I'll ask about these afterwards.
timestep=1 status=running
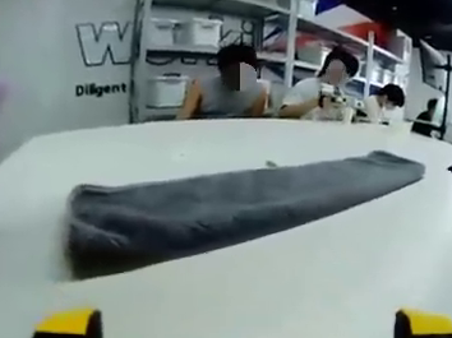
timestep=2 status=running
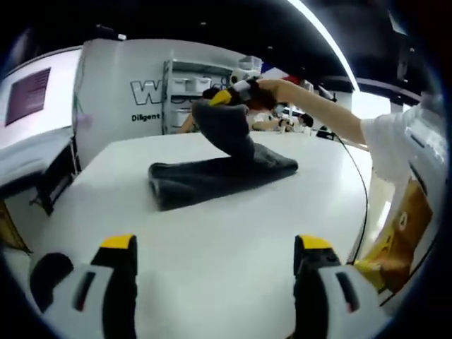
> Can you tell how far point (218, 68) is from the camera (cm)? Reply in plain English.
It's about 224.7 cm away.
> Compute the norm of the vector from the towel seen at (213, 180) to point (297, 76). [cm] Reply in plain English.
About 583.1 cm.
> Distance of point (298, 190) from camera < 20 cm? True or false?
false
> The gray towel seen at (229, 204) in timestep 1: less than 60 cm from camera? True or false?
true
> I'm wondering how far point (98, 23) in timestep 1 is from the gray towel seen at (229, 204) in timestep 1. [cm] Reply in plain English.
approx 267.8 cm
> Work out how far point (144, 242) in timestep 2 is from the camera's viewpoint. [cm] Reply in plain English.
About 15.6 cm.
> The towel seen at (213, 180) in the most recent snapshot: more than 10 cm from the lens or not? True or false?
true
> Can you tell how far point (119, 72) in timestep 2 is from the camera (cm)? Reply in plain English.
Maybe 160.0 cm.
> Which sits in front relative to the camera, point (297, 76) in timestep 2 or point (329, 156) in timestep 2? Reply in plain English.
Point (329, 156) in timestep 2, it seems.
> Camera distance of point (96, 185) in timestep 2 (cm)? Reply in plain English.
Close to 27.9 cm.
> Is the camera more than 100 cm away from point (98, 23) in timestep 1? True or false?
true
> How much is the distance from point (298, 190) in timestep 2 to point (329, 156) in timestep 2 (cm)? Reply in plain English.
About 57.1 cm.
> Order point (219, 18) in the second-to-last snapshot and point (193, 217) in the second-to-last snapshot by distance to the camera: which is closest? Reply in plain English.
Point (193, 217) in the second-to-last snapshot is the nearer one.
